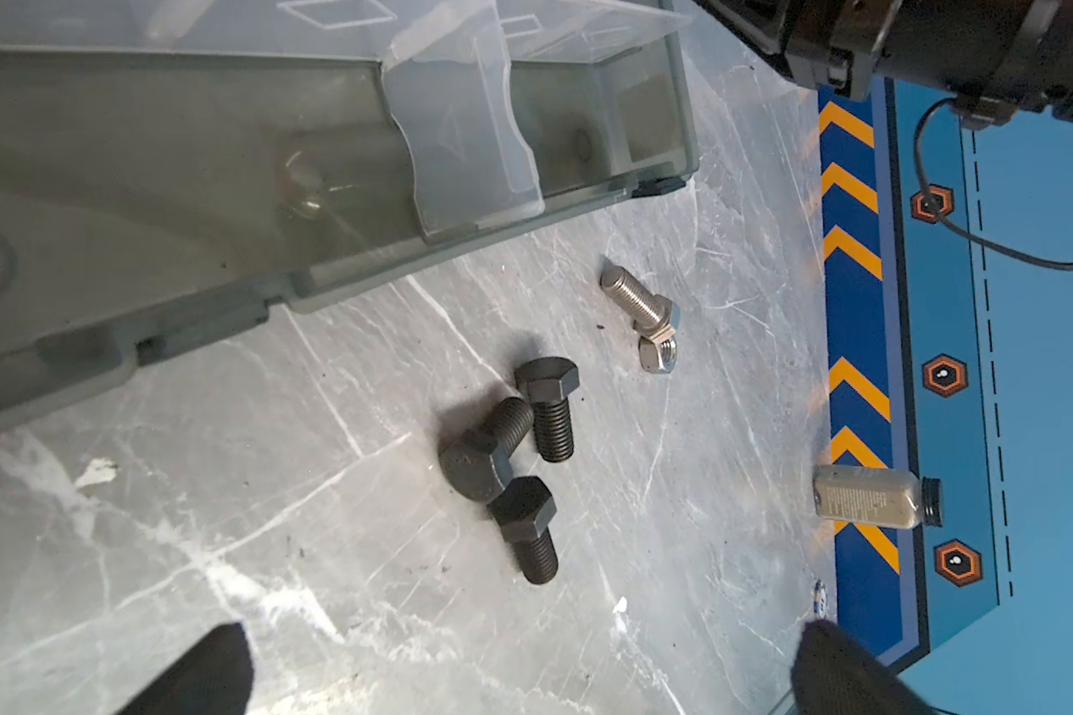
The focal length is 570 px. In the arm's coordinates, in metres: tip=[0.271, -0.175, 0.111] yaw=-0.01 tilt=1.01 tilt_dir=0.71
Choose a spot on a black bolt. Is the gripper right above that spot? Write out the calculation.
Black bolt: pixel (548, 377)
Going straight down, the gripper lands at: (241, 561)
Gap right in the image ~ 0.114 m
Gap up in the image ~ 0.050 m
Image right, in the arm's axes = (cos(yaw), sin(yaw)) = (cos(-0.01), sin(-0.01)) = (1.000, -0.010)
Image up, in the arm's axes = (-sin(yaw), cos(yaw)) = (0.010, 1.000)
Move = gap right * image right + gap up * image up = 0.114 * (1.000, -0.010) + 0.050 * (0.010, 1.000) = (0.115, 0.049) m
New position = tip + move = (0.271, -0.175) + (0.115, 0.049) = (0.386, -0.126) m
Distance to move = sqrt(0.115**2 + 0.049**2) = 0.125 m
Lined up (within 0.02 m)? 0.125 >= 0.02, so no
